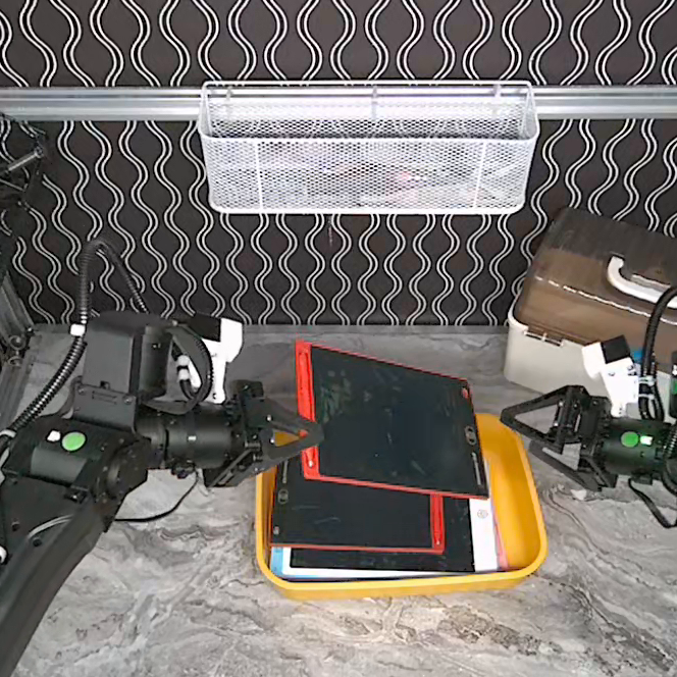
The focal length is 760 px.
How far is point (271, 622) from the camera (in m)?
0.93
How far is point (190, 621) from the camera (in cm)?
92.5
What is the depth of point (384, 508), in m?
0.98
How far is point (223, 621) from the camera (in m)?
0.92
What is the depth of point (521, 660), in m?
0.89
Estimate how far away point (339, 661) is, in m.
0.89
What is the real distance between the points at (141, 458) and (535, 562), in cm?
51.9
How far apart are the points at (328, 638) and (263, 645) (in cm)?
7.8
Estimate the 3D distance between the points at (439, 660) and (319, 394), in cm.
37.3
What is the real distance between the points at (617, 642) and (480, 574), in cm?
17.8
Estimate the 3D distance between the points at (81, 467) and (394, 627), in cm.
52.3
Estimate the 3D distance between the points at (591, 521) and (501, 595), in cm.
18.2
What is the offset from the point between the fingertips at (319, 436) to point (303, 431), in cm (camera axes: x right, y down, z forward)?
-1.5, -0.5, -0.4
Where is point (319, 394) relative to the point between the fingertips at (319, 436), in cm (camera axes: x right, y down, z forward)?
-0.1, -4.0, 2.7
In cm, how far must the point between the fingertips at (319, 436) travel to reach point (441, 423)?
16.3
